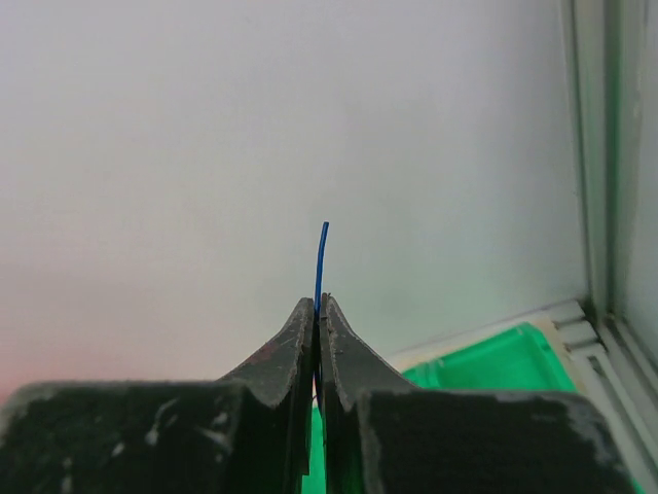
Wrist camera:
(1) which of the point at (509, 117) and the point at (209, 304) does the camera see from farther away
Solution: the point at (209, 304)
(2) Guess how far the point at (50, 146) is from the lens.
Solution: 301 millimetres
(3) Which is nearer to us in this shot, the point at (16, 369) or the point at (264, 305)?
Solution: the point at (264, 305)
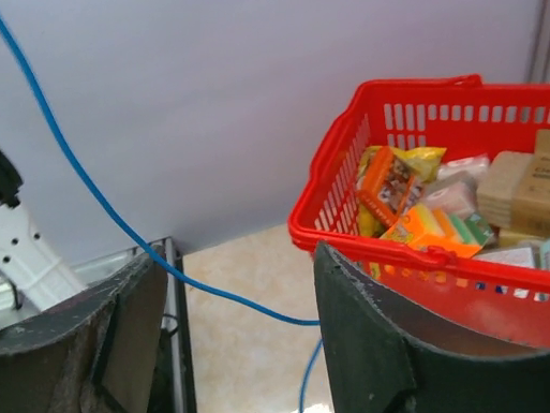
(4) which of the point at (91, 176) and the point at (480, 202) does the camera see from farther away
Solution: the point at (91, 176)
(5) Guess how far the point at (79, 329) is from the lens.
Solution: 75 millimetres
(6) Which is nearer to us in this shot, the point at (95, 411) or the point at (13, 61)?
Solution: the point at (95, 411)
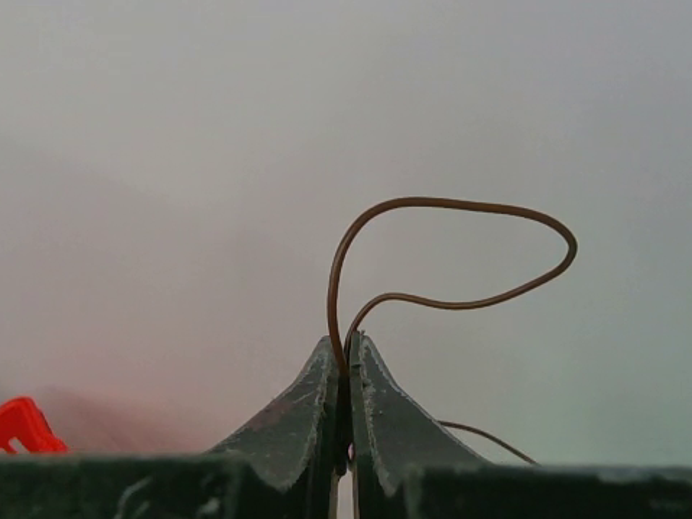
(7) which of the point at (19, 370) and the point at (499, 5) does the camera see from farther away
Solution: the point at (19, 370)
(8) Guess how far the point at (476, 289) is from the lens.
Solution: 377 millimetres
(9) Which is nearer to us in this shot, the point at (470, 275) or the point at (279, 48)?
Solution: the point at (279, 48)
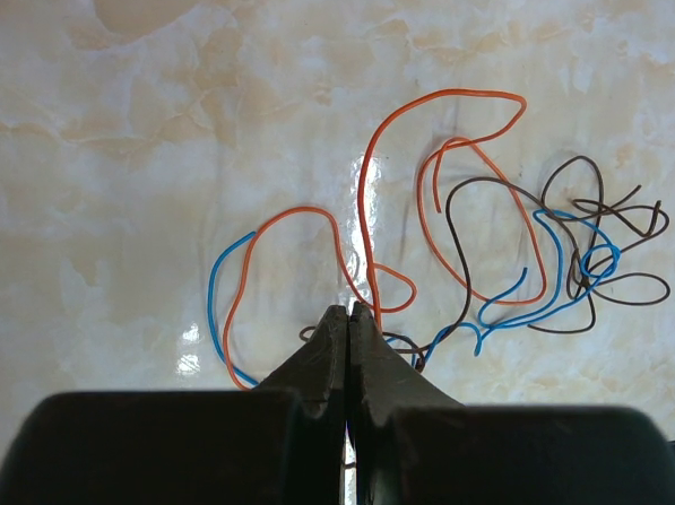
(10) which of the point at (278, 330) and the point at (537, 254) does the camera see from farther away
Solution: the point at (537, 254)
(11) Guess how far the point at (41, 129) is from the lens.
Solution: 160 millimetres
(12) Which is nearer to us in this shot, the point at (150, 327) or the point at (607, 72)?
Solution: the point at (150, 327)
